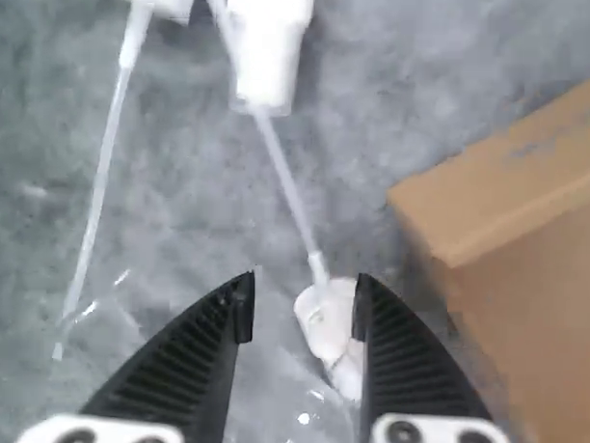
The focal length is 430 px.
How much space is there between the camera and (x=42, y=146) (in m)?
0.134

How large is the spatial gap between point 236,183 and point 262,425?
9.1 centimetres

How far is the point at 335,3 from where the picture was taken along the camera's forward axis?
0.126 metres

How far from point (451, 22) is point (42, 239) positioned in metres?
0.143

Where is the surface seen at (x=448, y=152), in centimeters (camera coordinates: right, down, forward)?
(4.9, -2.2, 13.7)

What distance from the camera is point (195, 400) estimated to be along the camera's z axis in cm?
8.7

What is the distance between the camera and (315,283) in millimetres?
148

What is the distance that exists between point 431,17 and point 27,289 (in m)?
0.154

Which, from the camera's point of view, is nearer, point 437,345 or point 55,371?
point 437,345

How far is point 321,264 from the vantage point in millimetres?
146

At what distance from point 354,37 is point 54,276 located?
12.2 cm

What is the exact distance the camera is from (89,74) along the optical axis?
0.129 m

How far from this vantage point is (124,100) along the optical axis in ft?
0.430

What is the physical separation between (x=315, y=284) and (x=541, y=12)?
10.9 cm

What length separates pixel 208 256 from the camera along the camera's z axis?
145mm

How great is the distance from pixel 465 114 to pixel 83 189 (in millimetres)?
121

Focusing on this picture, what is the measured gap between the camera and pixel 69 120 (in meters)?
0.132

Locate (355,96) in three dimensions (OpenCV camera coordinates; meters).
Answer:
(0.018, -0.038, 0.133)

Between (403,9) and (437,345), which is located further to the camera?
(403,9)

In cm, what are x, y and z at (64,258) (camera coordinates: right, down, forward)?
(-7.5, 1.2, 14.3)

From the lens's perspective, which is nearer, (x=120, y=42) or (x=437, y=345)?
(x=437, y=345)
